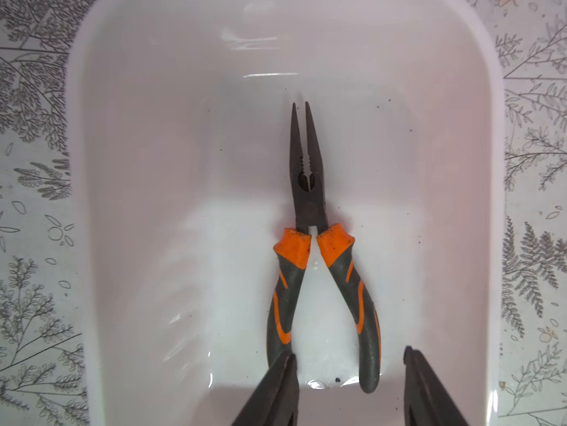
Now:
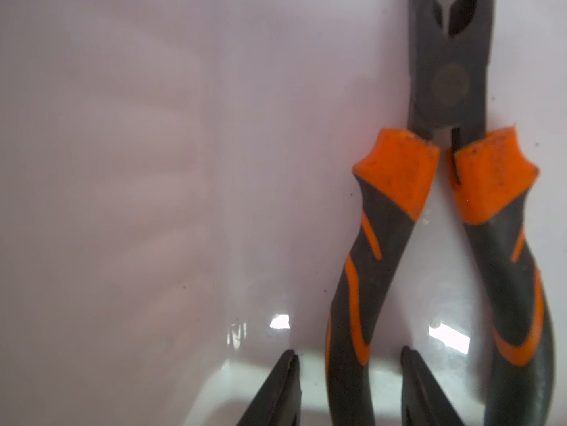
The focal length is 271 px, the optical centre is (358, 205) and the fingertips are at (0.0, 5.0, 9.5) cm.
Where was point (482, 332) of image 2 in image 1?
[346, 325]
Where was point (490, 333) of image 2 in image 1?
[350, 323]
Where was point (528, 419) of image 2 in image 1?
[365, 363]
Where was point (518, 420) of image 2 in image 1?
[361, 365]
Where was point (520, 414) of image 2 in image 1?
[365, 359]
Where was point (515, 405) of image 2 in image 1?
[362, 355]
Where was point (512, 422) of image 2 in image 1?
[363, 365]
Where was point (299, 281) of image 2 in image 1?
[245, 316]
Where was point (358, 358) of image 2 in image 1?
[281, 340]
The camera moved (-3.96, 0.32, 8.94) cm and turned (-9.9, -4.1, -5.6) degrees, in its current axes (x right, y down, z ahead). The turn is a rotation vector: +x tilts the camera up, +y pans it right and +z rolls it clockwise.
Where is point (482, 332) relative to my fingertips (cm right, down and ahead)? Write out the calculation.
Match in image 1: (346, 325)
Lens distortion: small
Without the rotation = (346, 325) rotated by (9.9, 4.1, 5.6) degrees = (357, 272)
Disparity in x = 357 - 482 = -125 px
Pixels from centre = 357 - 358 = -1 px
Depth = (focal length * move right - pixels from centre * move ahead) / disparity = (271 * (-3.96) - (-1) * 8.94) / (-125) = (-1073.16 - (-8.94)) / (-125) = -1064.22 / (-125) = 8.5 cm
Right of the camera ~ 3.9 cm
Down from the camera ~ 3.7 cm
Offset = (right, down, depth) - fingertips = (3.9, 3.7, 8.5) - (0.0, 5.0, 9.5) = (3.9, -1.3, -1.0) cm
Would the fingertips close on that exact spot? maybe
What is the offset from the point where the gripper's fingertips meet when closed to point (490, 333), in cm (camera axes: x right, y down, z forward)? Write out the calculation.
Match in image 1: (350, 323)
Lens distortion: small
Without the rotation = (350, 323) rotated by (9.9, 4.1, 5.6) degrees = (361, 270)
Disparity in x = 361 - 490 = -129 px
Pixels from centre = 361 - 358 = 3 px
Depth = (focal length * move right - pixels from centre * move ahead) / disparity = (271 * (-3.96) - 3 * 8.94) / (-129) = (-1073.16 - 26.82) / (-129) = -1099.98 / (-129) = 8.5 cm
Right of the camera ~ 4.1 cm
Down from the camera ~ 3.8 cm
Offset = (right, down, depth) - fingertips = (4.1, 3.8, 8.5) - (0.0, 5.0, 9.5) = (4.1, -1.2, -1.0) cm
Would the fingertips close on that exact spot? maybe
